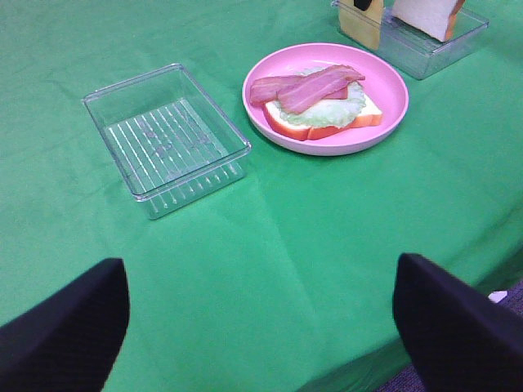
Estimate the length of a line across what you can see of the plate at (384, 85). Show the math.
Physical size ≈ 20.8 cm
Opposite edges: (242, 94), (408, 104)
Size in the image = sqrt((408 - 242)^2 + (104 - 94)^2) = 166 px
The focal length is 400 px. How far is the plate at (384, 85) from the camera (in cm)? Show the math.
Distance from the camera = focal length * physical size / size in the image = 400 * 20.8 / 166 = 50.1 cm
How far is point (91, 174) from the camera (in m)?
0.478
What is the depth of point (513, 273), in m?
0.459
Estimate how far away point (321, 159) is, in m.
0.483
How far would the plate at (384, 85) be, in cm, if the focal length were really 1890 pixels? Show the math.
Distance from the camera = focal length * physical size / size in the image = 1890 * 20.8 / 166 = 236.8 cm
